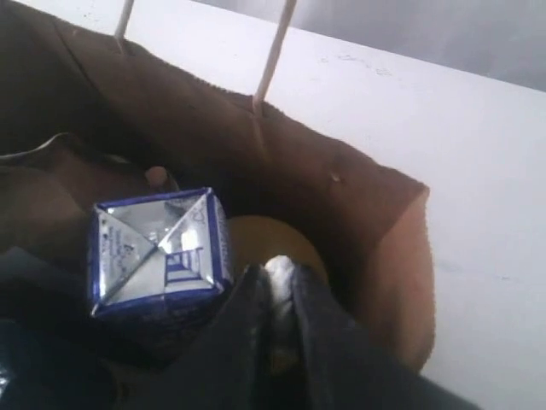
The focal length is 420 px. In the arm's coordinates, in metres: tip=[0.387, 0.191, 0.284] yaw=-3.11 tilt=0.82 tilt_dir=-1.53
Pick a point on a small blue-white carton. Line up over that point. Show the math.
Small blue-white carton: pixel (158, 248)
Where the gripper would land: (268, 367)
Offset right in the picture ≈ -0.040 m
Offset up in the picture ≈ 0.021 m
Picture right, in the arm's axes = (cos(yaw), sin(yaw)) = (cos(-3.11), sin(-3.11)) = (-1.000, -0.032)
Picture up, in the arm's axes = (-sin(yaw), cos(yaw)) = (0.032, -1.000)
Move = offset right · picture right + offset up · picture up = -0.040 · (-1.000, -0.032) + 0.021 · (0.032, -1.000) = (0.041, -0.020) m
Target = tip + move = (0.387, 0.191) + (0.041, -0.020) = (0.428, 0.171) m
Length of the move = √(0.041² + (-0.020)²) = 0.046 m
Lined up to begin with (within 0.02 m)? 0.046 ≥ 0.02, so no
